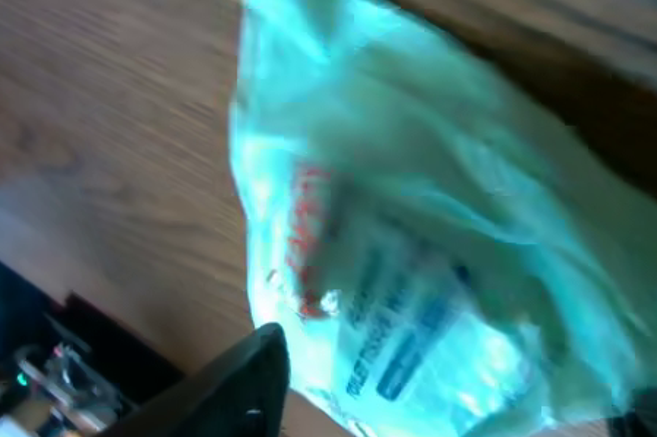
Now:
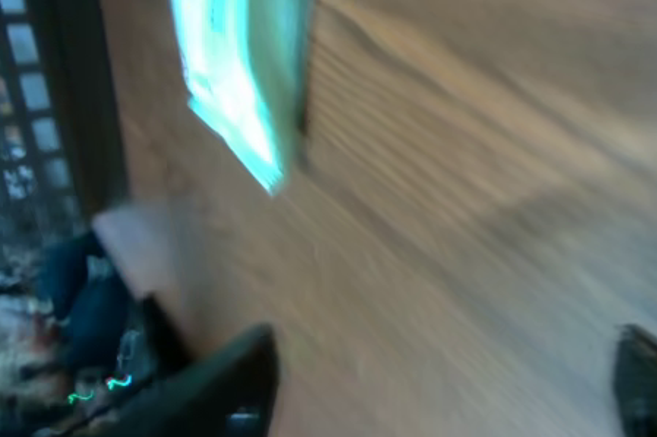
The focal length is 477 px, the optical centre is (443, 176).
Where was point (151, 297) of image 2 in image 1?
[72, 304]
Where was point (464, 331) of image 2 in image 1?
out of view
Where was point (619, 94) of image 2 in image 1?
out of view
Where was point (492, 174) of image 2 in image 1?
out of view
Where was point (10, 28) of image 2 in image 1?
out of view
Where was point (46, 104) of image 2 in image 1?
out of view
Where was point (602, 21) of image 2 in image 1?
out of view
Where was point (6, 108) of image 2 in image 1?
out of view
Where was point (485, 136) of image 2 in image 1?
out of view
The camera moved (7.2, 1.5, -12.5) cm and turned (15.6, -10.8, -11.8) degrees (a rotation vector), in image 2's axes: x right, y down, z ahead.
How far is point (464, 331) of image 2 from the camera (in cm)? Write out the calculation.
Match in image 1: out of view, so can't triangulate
Estimated depth: about 16.6 cm
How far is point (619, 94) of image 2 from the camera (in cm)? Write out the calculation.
Match in image 1: out of view, so can't triangulate
Estimated depth: about 10.9 cm
